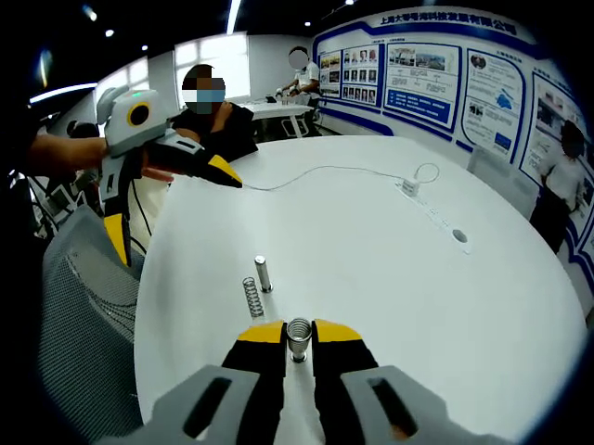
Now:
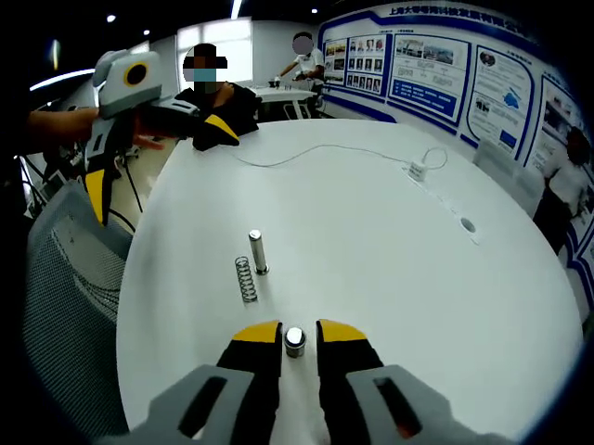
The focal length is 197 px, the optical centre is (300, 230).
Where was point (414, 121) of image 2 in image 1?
[410, 130]
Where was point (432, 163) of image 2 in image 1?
[424, 178]
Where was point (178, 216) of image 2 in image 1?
[187, 239]
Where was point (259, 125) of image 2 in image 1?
[258, 146]
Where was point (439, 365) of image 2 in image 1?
[429, 368]
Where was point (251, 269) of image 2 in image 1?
[257, 288]
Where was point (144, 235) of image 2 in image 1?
[155, 257]
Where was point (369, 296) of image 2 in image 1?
[363, 308]
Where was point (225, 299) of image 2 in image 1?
[236, 315]
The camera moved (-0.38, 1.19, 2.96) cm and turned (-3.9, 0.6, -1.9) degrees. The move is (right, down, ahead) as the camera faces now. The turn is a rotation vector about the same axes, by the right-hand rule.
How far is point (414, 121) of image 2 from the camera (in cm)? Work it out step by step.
In image 1: (410, 130)
Lens distortion: too large to triangulate
Depth by eye ~ 187.0 cm
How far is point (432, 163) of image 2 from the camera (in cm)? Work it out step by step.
In image 1: (424, 178)
Lens distortion: too large to triangulate
Depth by eye ~ 48.4 cm
